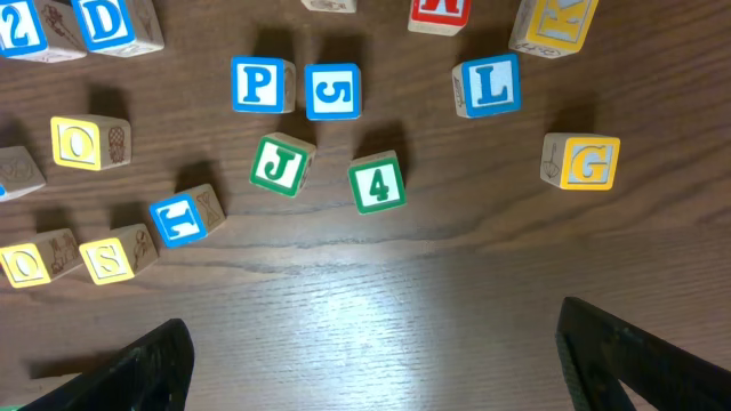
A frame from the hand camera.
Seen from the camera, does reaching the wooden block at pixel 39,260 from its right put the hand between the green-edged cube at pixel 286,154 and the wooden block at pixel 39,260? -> Yes
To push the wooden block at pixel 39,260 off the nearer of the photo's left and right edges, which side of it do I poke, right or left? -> Right
